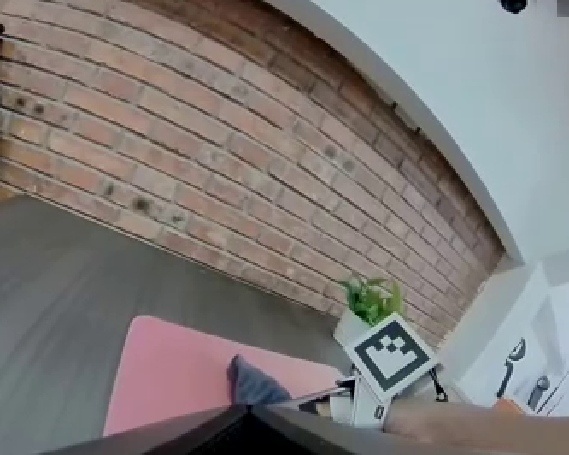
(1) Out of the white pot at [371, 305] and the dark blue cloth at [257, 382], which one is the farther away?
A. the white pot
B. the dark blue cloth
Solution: A
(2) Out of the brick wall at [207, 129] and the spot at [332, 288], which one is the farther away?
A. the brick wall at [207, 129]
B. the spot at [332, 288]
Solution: B
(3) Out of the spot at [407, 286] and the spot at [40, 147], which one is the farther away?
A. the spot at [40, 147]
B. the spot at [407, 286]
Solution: B
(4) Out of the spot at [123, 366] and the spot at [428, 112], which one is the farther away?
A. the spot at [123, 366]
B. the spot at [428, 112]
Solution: B
